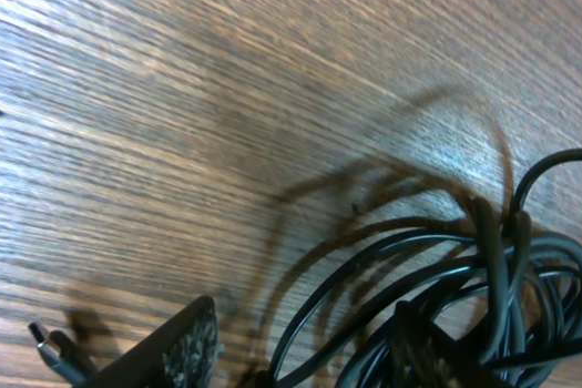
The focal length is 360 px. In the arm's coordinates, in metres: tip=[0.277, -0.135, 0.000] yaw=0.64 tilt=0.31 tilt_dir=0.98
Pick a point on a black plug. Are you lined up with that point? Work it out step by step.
Black plug: at (65, 358)
Spot straight below the gripper: (292, 286)
Error right in the picture ~ -0.062 m
Error up in the picture ~ -0.009 m
Picture right, in the arm's axes = (cos(yaw), sin(yaw)) = (cos(0.64), sin(0.64)) = (0.802, 0.597)
Picture up, in the arm's axes = (-sin(yaw), cos(yaw)) = (-0.597, 0.802)
Move = error right * picture right + error up * picture up = -0.062 * (0.802, 0.597) + (-0.009) * (-0.597, 0.802) = (-0.044, -0.044) m
Goal = tip + move = (0.277, -0.135) + (-0.044, -0.044) = (0.233, -0.179) m
Length of the move = sqrt((-0.044)**2 + (-0.044)**2) = 0.062 m
Lined up (within 0.02 m)? 0.062 >= 0.02, so no
